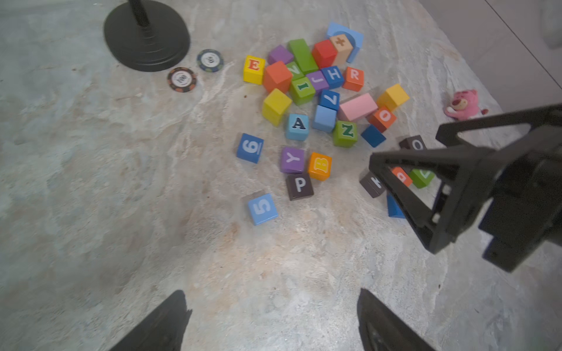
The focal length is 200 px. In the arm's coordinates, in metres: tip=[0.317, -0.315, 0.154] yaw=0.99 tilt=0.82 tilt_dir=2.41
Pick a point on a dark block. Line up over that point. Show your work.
Dark block: pixel (299, 183)
Where the gripper would land: (253, 273)
Offset right in the image ≈ 0.055 m
Offset up in the image ≈ 0.101 m
Image right, in the arm's axes = (cos(yaw), sin(yaw)) = (cos(0.99), sin(0.99)) = (0.549, 0.836)
Image up, in the arm's axes = (-sin(yaw), cos(yaw)) = (-0.836, 0.549)
Move = offset right · image right + offset up · image up = 0.055 · (0.549, 0.836) + 0.101 · (-0.836, 0.549) = (-0.054, 0.101) m
Goal = tip + move = (0.317, -0.315) + (-0.054, 0.101) = (0.263, -0.214) m
Distance to move = √((-0.054)² + 0.101²) = 0.115 m
Lined up to begin with (within 0.02 m)? 0.115 ≥ 0.02, so no
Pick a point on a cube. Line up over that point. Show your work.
Cube: pixel (278, 101)
Where the gripper would land: (253, 273)
Offset right in the image ≈ 0.024 m
Offset up in the image ≈ 0.201 m
Image right, in the arm's axes = (cos(yaw), sin(yaw)) = (cos(0.99), sin(0.99)) = (0.549, 0.836)
Image up, in the arm's axes = (-sin(yaw), cos(yaw)) = (-0.836, 0.549)
Move = offset right · image right + offset up · image up = 0.024 · (0.549, 0.836) + 0.201 · (-0.836, 0.549) = (-0.155, 0.130) m
Goal = tip + move = (0.317, -0.315) + (-0.155, 0.130) = (0.162, -0.185) m
Distance to move = √((-0.155)² + 0.130²) = 0.202 m
Lined up to begin with (within 0.02 m)? 0.202 ≥ 0.02, so no
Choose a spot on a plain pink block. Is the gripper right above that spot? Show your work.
Plain pink block: pixel (358, 107)
Where the gripper would land: (253, 273)
Offset right in the image ≈ 0.149 m
Offset up in the image ≈ 0.216 m
Image right, in the arm's axes = (cos(yaw), sin(yaw)) = (cos(0.99), sin(0.99)) = (0.549, 0.836)
Image up, in the arm's axes = (-sin(yaw), cos(yaw)) = (-0.836, 0.549)
Move = offset right · image right + offset up · image up = 0.149 · (0.549, 0.836) + 0.216 · (-0.836, 0.549) = (-0.099, 0.243) m
Goal = tip + move = (0.317, -0.315) + (-0.099, 0.243) = (0.218, -0.072) m
Distance to move = √((-0.099)² + 0.243²) = 0.262 m
Lined up (within 0.02 m)? 0.262 ≥ 0.02, so no
